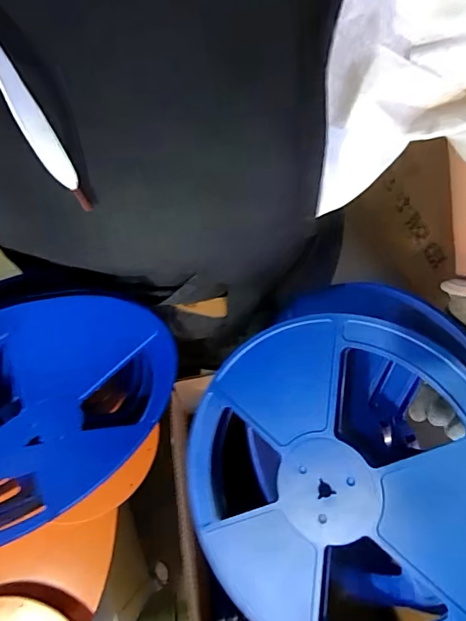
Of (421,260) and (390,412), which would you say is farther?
(421,260)

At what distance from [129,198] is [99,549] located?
2.153 ft

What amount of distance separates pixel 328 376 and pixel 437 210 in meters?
0.891

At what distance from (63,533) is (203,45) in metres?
0.746

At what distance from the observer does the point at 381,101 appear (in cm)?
21.0

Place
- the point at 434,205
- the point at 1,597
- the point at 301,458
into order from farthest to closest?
1. the point at 434,205
2. the point at 1,597
3. the point at 301,458

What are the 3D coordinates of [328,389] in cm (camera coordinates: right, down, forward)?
(8.9, 7.6, 42.6)

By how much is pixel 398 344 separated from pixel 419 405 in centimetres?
5.7

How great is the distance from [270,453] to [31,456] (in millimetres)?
291

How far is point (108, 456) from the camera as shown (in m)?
0.518

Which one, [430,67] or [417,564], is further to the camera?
[417,564]

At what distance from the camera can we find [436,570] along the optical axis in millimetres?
357

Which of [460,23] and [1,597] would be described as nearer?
[460,23]

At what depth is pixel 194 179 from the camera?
22.9cm

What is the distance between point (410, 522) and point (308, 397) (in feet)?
0.454

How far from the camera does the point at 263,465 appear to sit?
1.919 ft

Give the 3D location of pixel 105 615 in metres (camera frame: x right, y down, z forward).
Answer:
(-0.219, 0.525, 0.742)

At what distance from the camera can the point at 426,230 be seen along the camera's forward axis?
1.180 metres

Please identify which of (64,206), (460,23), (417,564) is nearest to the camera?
(460,23)

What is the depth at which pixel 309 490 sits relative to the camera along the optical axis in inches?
16.64

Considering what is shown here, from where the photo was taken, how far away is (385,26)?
0.633 feet

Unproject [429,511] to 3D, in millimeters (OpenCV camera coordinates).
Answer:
(164, 169, 370)

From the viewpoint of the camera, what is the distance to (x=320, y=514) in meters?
0.415
